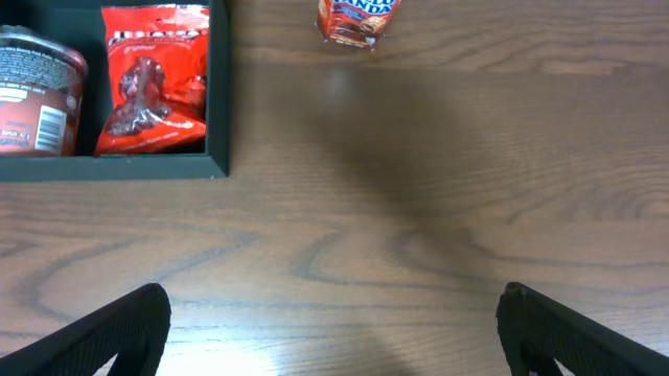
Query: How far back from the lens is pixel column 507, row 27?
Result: ~40.7 cm
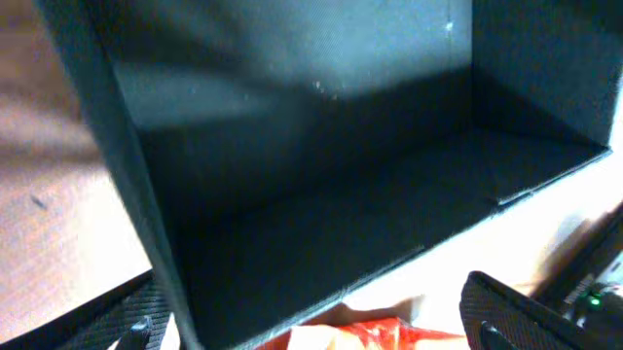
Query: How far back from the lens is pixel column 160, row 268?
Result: ~7.6 cm
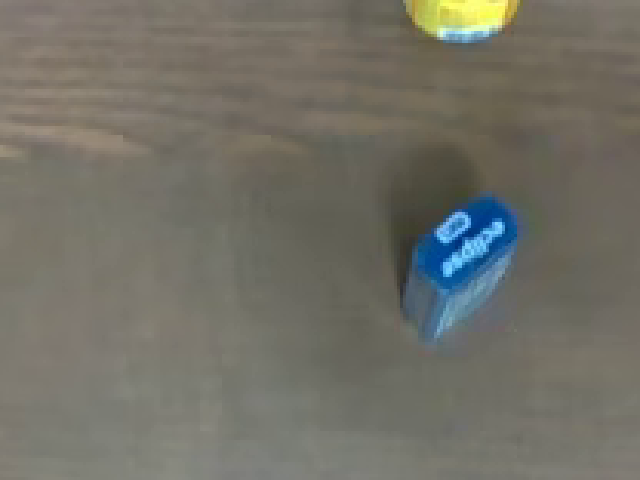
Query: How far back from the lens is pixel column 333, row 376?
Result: ~43.0 cm
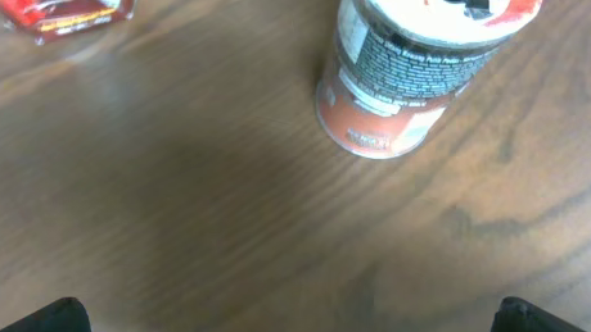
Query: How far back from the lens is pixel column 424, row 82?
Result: ~16.8 cm
